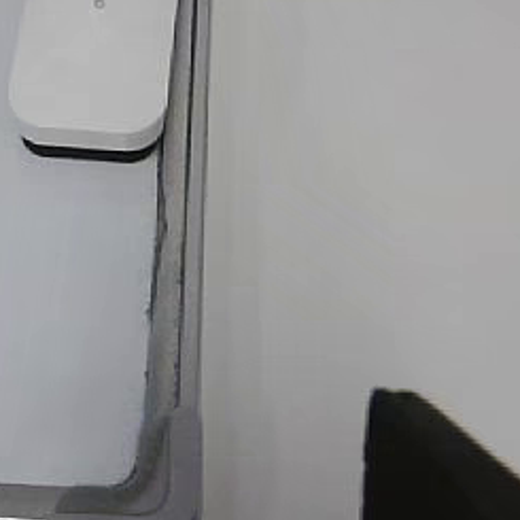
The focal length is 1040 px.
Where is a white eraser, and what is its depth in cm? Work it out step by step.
Pixel: (96, 26)
Edge pixels: (21, 20), (173, 36)
Size in the image = √((173 - 21)² + (36 - 20)²) = 153 px
Real size ≈ 6.6 cm
Depth = focal length · real size / size in the image = 1040 · 6.6 / 153 = 44.9 cm
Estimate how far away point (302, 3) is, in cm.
47.2
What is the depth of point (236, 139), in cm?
42.4
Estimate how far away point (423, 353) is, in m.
0.366
